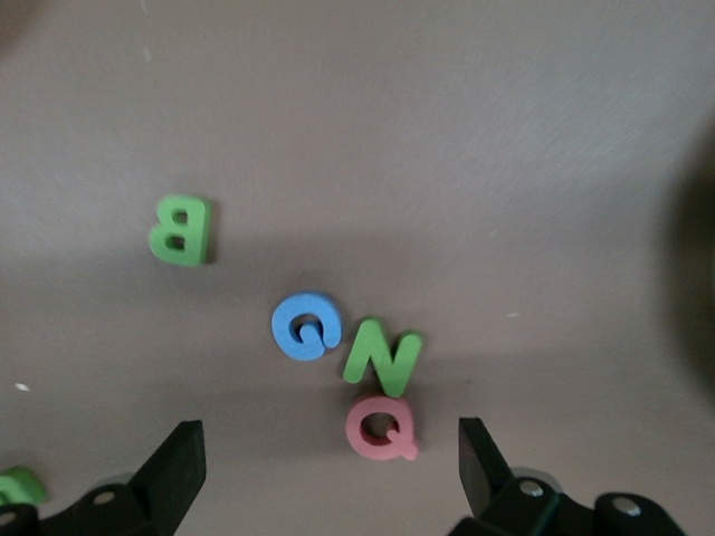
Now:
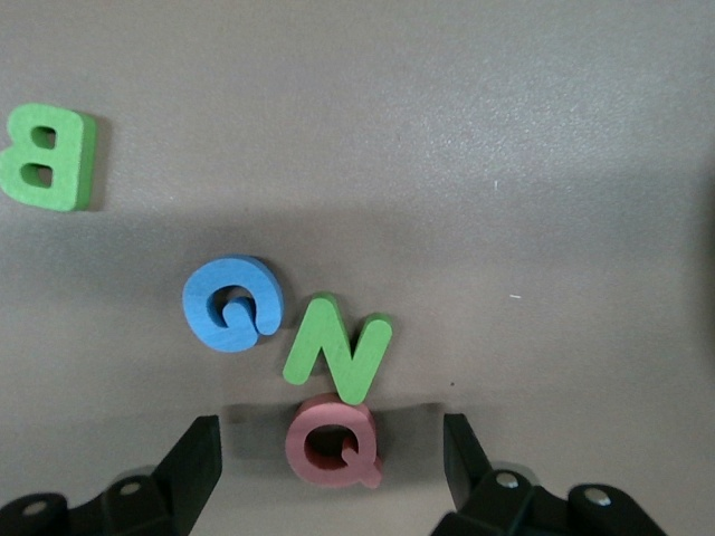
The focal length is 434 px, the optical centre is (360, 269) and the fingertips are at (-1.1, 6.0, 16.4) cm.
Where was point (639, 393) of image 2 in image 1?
[617, 387]
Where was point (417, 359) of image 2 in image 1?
[441, 361]
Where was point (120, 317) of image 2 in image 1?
[227, 337]
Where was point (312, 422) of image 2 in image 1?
[364, 411]
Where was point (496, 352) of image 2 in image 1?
[501, 356]
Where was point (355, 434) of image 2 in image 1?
[396, 419]
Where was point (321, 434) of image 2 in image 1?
[372, 418]
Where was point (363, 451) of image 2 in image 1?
[403, 431]
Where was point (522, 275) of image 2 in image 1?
[519, 291]
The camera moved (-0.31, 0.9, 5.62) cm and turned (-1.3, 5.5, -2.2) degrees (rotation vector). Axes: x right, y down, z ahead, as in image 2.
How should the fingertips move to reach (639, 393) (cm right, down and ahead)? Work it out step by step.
Match in image 1: (617, 387)
Lens distortion: small
Corrected for the turn = (617, 387) rotated by (1.3, -5.5, 2.2) degrees = (558, 379)
Disparity in x = 558 - 639 = -81 px
Pixels from centre = 558 - 360 = 198 px
Depth = (focal length * move right - pixels from centre * move ahead) / disparity = (434 * (-0.31) - 198 * 5.62) / (-81) = (-134.54 - 1112.76) / (-81) = -1247.3 / (-81) = 15.4 cm
Right of the camera ≈ 10.1 cm
Down from the camera ≈ 4.4 cm
From the fingertips = (right, down, depth) - fingertips = (10.1, 4.4, 15.4) - (-1.1, 6.0, 16.4) = (11.2, -1.6, -1.0) cm
Between the fingers? no
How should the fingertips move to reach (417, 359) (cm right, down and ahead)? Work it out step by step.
Match in image 1: (441, 361)
Lens distortion: small
Corrected for the turn = (441, 361) rotated by (1.3, -5.5, 2.2) degrees = (395, 352)
Disparity in x = 395 - 417 = -22 px
Pixels from centre = 395 - 360 = 35 px
Depth = (focal length * move right - pixels from centre * move ahead) / disparity = (434 * (-0.31) - 35 * 5.62) / (-22) = (-134.54 - 196.7) / (-22) = -331.24 / (-22) = 15.1 cm
Right of the camera = (x - centre x) * depth / focal length = (417 - 360) * 15.1 / 434 = 2.0 cm
Down from the camera = (y - centre y) * depth / focal length = (359 - 269) * 15.1 / 434 = 3.1 cm
From the fingertips = (right, down, depth) - fingertips = (2.0, 3.1, 15.1) - (-1.1, 6.0, 16.4) = (3.1, -2.9, -1.3) cm
Between the fingers? no
